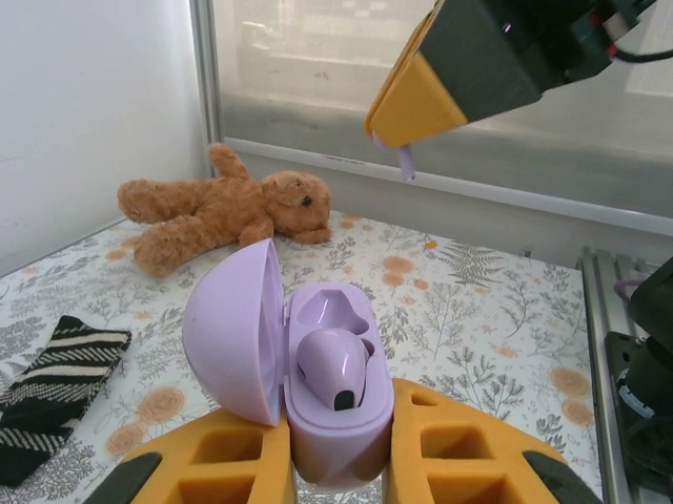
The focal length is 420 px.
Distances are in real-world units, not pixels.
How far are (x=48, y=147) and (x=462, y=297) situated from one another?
63.6cm

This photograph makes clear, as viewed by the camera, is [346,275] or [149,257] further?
[346,275]

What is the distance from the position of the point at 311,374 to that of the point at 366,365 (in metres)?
0.012

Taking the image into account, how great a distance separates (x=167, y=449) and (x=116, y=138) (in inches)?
30.19

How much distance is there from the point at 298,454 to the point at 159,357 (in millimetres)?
404

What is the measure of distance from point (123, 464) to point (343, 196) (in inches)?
32.71

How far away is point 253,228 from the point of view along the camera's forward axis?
2.003 ft

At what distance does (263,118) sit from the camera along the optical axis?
2.899 feet

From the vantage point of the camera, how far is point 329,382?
0.072 metres

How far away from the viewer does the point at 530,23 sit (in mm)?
169

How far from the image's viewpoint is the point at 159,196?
0.570 metres

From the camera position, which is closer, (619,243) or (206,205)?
(206,205)

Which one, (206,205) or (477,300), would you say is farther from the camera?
(206,205)

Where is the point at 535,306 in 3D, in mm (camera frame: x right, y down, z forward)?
(267, 71, 539)

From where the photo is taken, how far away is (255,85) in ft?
2.805

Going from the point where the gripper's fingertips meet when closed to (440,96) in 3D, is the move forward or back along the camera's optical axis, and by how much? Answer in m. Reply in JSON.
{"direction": "forward", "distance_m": 0.076}

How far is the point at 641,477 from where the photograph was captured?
336mm

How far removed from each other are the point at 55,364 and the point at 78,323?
69mm

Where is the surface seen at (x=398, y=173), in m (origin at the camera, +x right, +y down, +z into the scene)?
(0.128, -0.152, 0.802)

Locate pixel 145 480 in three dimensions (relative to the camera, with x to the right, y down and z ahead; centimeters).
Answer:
(-2.6, 3.2, 5.7)

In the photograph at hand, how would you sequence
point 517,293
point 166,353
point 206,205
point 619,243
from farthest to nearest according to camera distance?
1. point 619,243
2. point 206,205
3. point 517,293
4. point 166,353

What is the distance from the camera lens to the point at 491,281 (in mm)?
584

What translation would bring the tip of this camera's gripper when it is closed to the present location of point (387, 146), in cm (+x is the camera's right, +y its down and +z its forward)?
(2.4, -8.5, 10.1)

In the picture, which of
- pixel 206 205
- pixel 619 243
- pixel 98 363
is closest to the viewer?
pixel 98 363

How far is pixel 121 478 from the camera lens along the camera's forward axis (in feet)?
0.188

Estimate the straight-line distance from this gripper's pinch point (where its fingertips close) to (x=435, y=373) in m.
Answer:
0.366

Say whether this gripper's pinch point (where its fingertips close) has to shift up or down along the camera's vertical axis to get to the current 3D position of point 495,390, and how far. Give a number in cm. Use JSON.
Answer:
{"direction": "down", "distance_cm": 10.4}
